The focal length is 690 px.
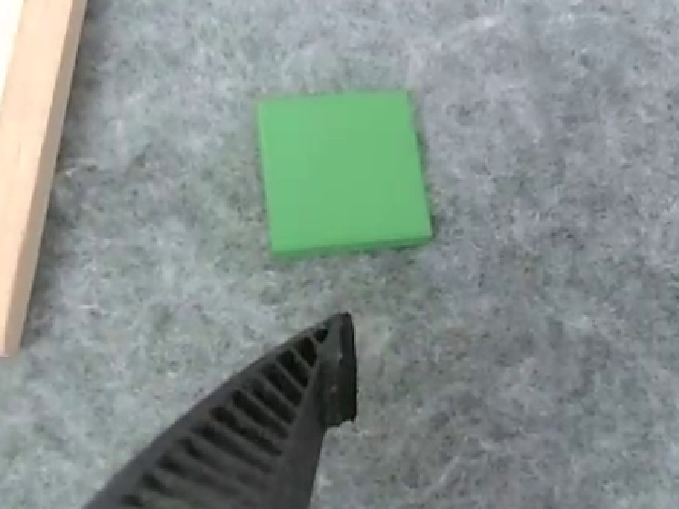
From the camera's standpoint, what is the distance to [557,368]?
0.524 feet

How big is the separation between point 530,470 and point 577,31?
0.369ft

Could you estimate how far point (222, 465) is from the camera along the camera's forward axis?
0.093m

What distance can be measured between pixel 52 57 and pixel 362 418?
103 mm

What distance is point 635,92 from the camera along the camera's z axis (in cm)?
17.7

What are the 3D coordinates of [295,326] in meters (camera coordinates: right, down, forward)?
(-0.010, 0.016, 0.156)

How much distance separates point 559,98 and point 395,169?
52mm

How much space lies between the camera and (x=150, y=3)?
0.169 meters

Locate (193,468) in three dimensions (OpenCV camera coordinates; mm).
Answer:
(-18, 27, 91)

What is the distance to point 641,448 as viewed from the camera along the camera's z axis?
158 millimetres

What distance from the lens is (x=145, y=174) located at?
16.0 centimetres

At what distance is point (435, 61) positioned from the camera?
0.570 feet

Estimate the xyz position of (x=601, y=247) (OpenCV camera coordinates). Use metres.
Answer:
(0.065, -0.002, 0.167)

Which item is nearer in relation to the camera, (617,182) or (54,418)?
(54,418)

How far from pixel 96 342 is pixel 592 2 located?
15.1 cm

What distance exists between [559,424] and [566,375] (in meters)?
0.011

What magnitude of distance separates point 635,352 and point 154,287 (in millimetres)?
112

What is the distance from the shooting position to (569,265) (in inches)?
6.51

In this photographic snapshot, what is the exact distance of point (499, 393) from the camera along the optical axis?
6.18 inches
